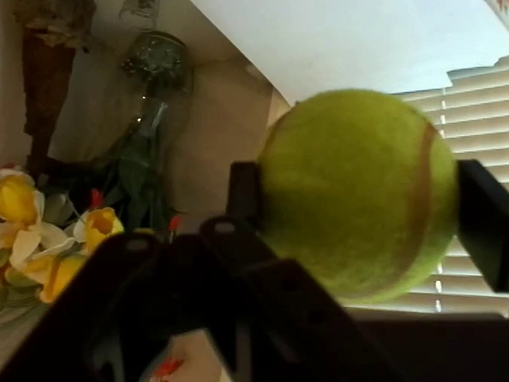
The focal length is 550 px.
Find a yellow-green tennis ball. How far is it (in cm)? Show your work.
Position in the image: (359, 170)
Opposite edges: (353, 89), (364, 301)
Apparent size = sqrt((364 - 353)^2 + (301 - 89)^2) = 212 px
Actual size: about 5.7 cm
Depth = focal length * actual size / apparent size = 550 * 5.7 / 212 = 14.8 cm
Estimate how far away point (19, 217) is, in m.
0.624
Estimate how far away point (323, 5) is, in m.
0.569
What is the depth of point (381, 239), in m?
0.139
